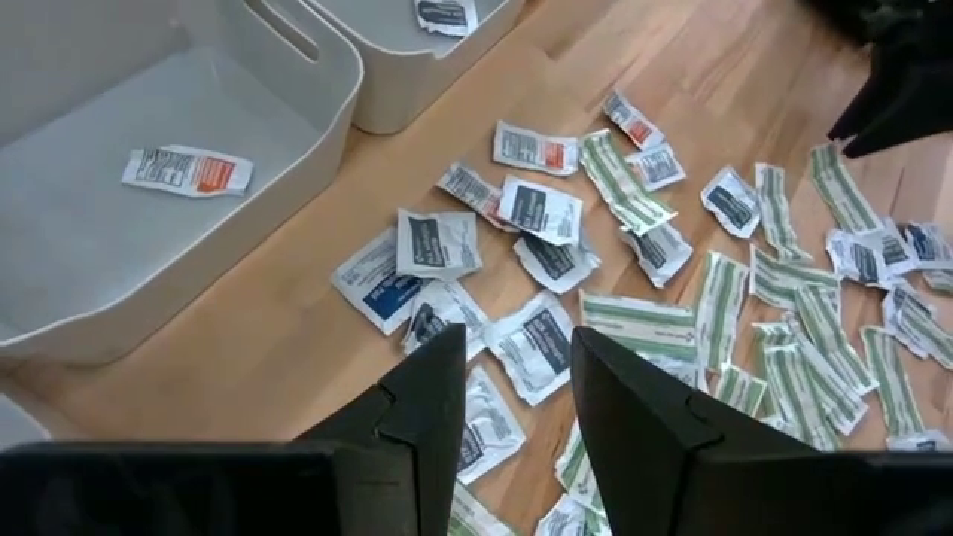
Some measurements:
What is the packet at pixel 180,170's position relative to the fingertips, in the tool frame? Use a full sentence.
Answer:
To bring the fingertips to the packet at pixel 180,170, the gripper must move 17.7 centimeters to the left, 1.8 centimeters up and 17.3 centimeters forward.
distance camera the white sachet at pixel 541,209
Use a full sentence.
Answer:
In this image, the depth of the white sachet at pixel 541,209 is roughly 32.1 centimeters.
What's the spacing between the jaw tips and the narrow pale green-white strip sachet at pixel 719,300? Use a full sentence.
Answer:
Measured at the fingertips, my distance to the narrow pale green-white strip sachet at pixel 719,300 is 28.2 centimeters.
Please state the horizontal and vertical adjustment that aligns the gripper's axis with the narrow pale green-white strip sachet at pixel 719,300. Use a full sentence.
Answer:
The sideways and vertical offset from the gripper's axis to the narrow pale green-white strip sachet at pixel 719,300 is 16.0 centimeters to the right and 8.0 centimeters down.
